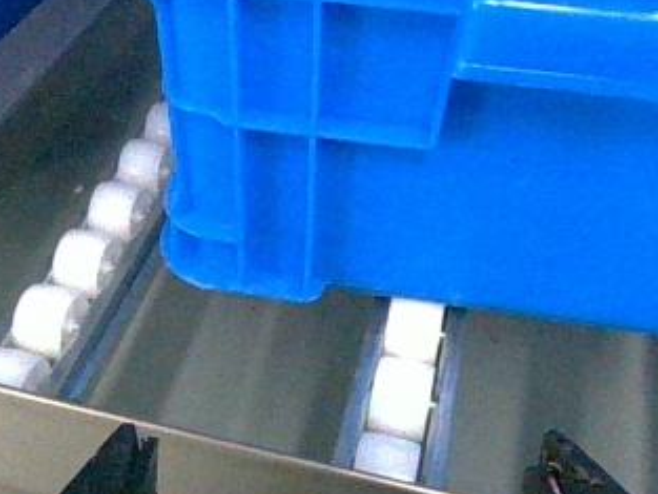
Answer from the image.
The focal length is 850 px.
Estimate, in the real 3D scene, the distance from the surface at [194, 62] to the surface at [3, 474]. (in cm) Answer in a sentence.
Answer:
As the crow flies, the surface at [194, 62] to the surface at [3, 474] is 16.9 centimetres.
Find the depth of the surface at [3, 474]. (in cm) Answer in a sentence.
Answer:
The camera is separated from the surface at [3, 474] by 30.9 centimetres.
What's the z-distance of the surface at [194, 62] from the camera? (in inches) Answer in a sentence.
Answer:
The distance between the lens and the surface at [194, 62] is 10.6 inches.
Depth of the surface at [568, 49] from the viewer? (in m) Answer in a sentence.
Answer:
In camera coordinates, the surface at [568, 49] has a depth of 0.230 metres.
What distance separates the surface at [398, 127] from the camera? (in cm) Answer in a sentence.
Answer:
The range from the camera to the surface at [398, 127] is 27.3 centimetres.
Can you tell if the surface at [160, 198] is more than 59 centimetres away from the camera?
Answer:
No
